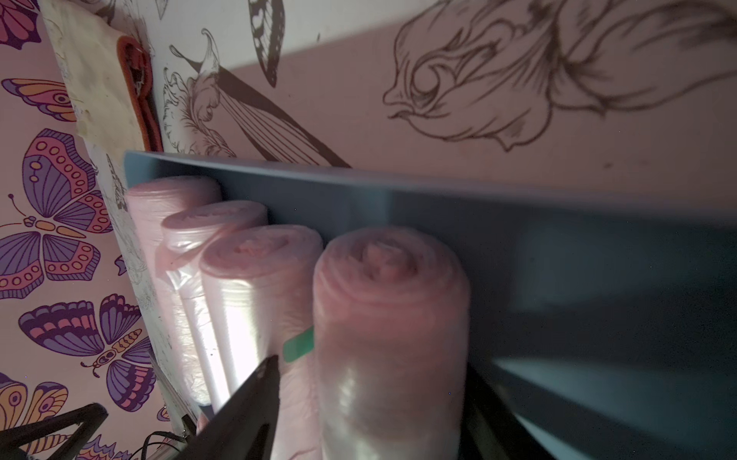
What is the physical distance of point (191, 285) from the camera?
118 mm

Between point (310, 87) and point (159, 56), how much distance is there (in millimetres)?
156

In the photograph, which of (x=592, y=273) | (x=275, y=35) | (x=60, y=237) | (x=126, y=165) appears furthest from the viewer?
(x=60, y=237)

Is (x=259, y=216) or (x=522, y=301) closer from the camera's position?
(x=522, y=301)

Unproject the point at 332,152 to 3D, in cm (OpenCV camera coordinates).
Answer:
(-1.2, -2.8, 10.7)

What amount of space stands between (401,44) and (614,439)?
0.120 m

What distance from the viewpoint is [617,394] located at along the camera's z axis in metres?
0.067

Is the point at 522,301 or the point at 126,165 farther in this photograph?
the point at 126,165

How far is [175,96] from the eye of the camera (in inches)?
7.15

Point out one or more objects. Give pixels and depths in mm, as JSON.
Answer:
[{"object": "storage box", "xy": [358, 199], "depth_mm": 101}]

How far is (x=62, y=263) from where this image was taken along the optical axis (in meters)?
0.486

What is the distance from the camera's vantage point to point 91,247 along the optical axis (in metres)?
0.513

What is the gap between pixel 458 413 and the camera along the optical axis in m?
0.074

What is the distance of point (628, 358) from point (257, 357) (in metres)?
0.110

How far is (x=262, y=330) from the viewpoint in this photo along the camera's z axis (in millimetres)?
93

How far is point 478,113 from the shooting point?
0.071 meters

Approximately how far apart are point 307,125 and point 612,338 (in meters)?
0.119

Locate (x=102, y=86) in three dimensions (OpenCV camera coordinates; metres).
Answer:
(-0.230, -0.115, 0.228)
